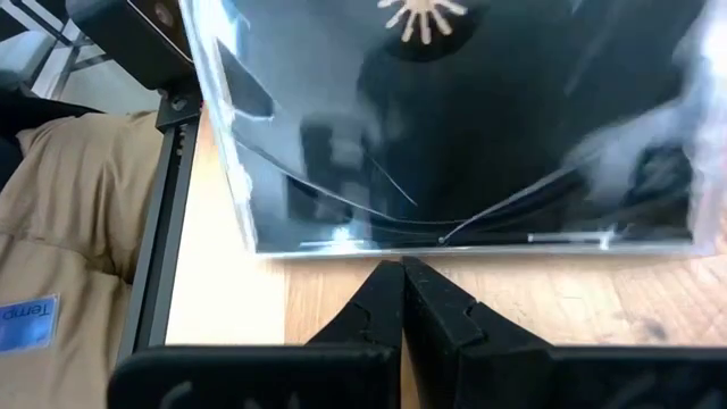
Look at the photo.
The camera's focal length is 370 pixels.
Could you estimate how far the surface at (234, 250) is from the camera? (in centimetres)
12.8 cm
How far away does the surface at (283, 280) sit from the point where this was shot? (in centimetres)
11.9 cm
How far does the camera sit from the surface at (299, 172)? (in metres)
0.109 m
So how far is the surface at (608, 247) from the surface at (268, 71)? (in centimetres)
10.4 cm
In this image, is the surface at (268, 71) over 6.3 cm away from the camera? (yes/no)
yes
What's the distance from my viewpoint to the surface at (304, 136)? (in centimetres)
10.6 cm
